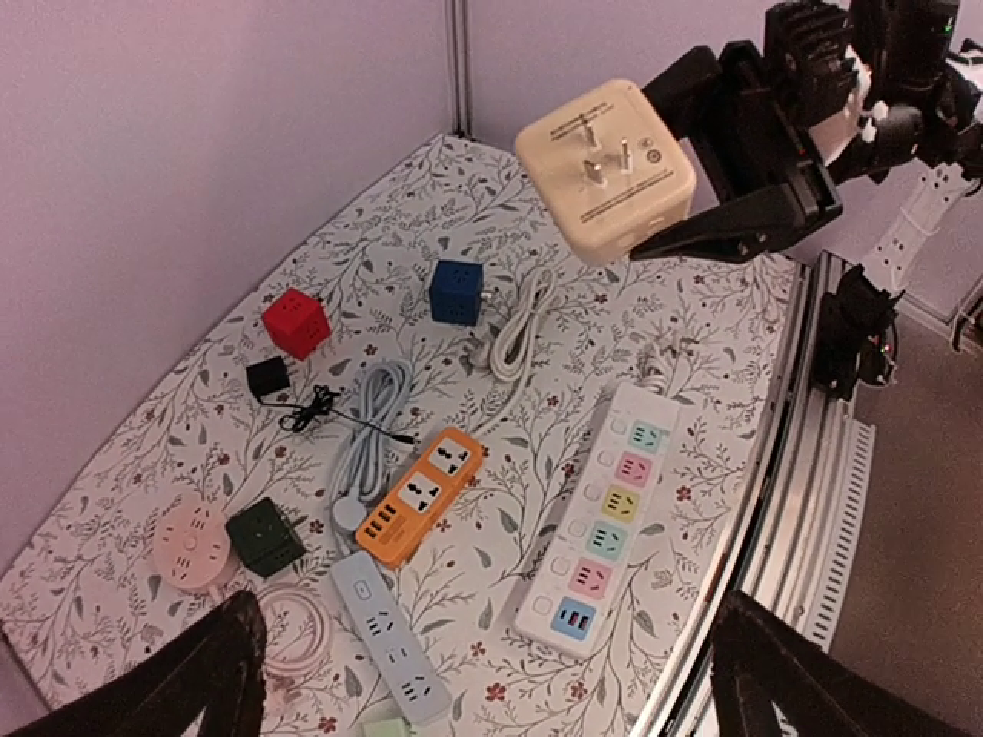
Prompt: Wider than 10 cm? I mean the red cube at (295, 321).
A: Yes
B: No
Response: B

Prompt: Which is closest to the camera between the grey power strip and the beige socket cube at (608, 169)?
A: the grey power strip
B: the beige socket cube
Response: B

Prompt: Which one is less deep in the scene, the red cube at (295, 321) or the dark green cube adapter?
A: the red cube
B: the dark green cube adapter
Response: B

